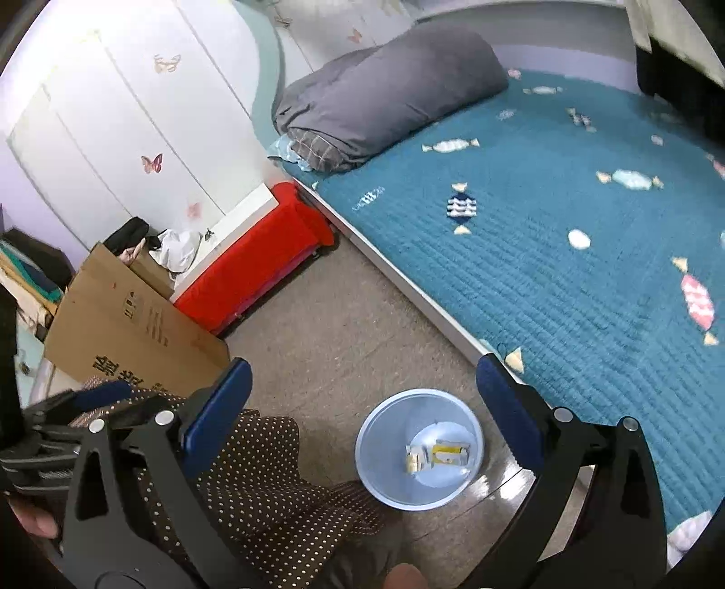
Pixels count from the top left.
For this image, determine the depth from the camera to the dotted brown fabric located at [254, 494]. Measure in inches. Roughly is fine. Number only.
9
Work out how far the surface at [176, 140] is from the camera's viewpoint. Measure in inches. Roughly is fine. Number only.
38
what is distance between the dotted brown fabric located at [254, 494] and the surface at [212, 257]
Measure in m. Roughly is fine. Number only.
1.06
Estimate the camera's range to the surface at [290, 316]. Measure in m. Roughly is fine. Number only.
1.18
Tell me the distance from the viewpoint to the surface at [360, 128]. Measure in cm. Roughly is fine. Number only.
73
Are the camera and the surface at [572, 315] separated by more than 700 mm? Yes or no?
no
